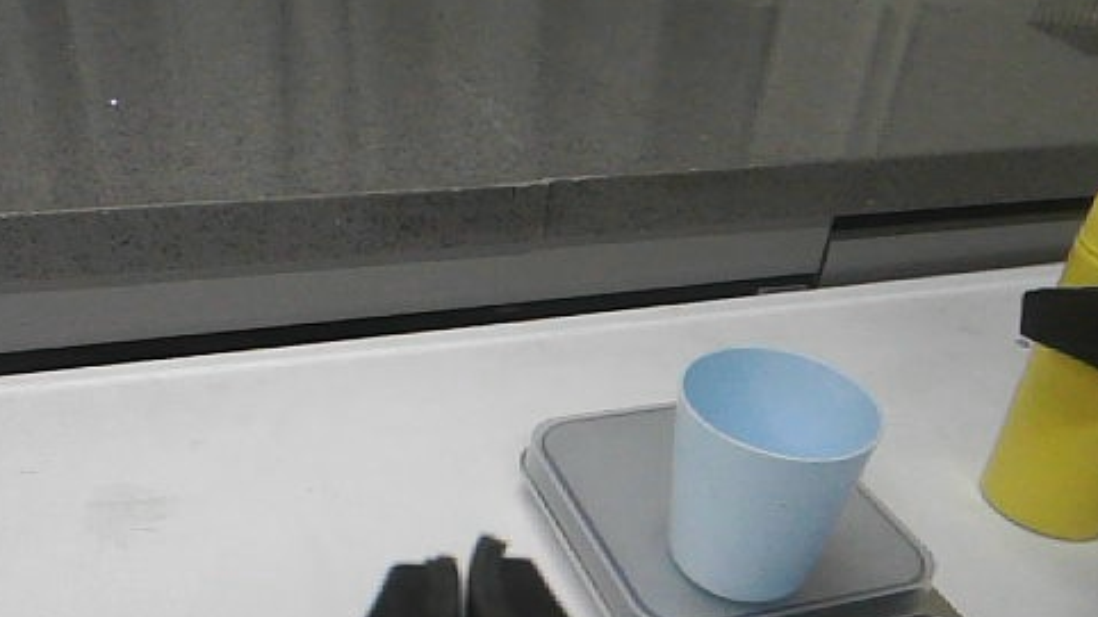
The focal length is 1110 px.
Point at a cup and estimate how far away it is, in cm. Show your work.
Position in the image: (773, 426)
Endpoints: (697, 582), (804, 356)
Span in pixels = sqrt((804 - 697)**2 + (582 - 356)**2) = 250 px
Real span ~ 10.1 cm
Distance = focal length * real span / span in pixels = 1110 * 10.1 / 250 = 44.8 cm
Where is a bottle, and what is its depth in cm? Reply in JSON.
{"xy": [1078, 435], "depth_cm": 52.7}
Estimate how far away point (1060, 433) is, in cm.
53.2
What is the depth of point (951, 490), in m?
0.58
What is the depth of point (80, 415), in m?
0.59
